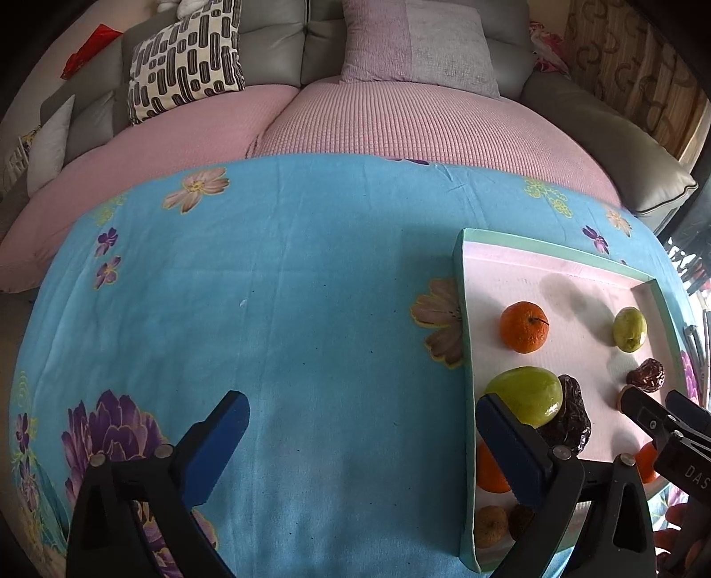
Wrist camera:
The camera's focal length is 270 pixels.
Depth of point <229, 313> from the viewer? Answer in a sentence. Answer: Point <229, 313> has a depth from the camera of 0.184 meters.
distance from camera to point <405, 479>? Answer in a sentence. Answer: From the lens, point <405, 479> is about 0.136 meters away.
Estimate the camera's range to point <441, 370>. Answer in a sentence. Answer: Seen from the camera, point <441, 370> lies at a depth of 0.170 meters.
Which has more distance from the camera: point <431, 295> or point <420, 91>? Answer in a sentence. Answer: Of point <420, 91> and point <431, 295>, the one with the larger depth is point <420, 91>.
